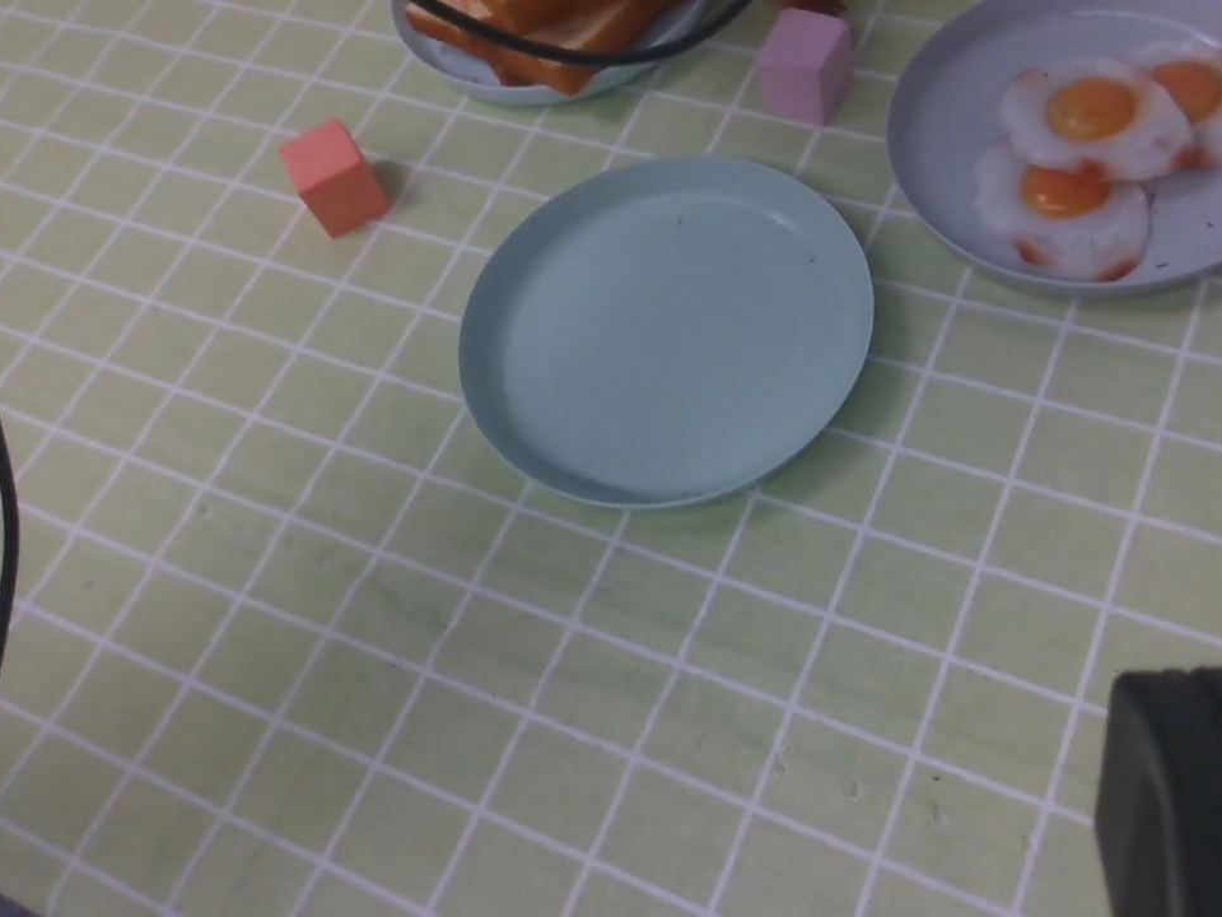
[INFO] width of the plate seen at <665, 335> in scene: 19 centimetres
